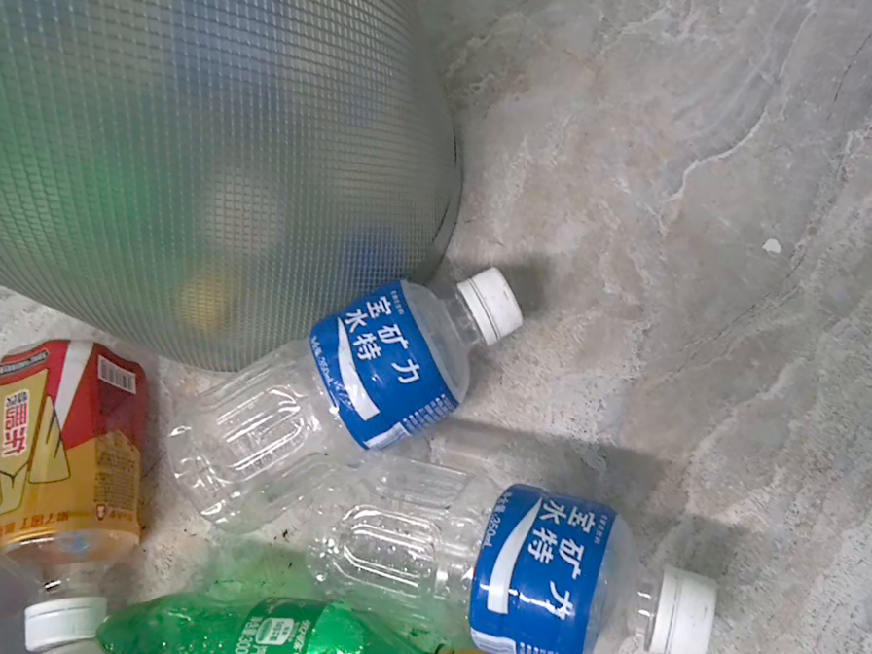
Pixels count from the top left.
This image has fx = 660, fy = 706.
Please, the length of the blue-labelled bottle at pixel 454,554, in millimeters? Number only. 152
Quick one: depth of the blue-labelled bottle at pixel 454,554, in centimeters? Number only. 24.7
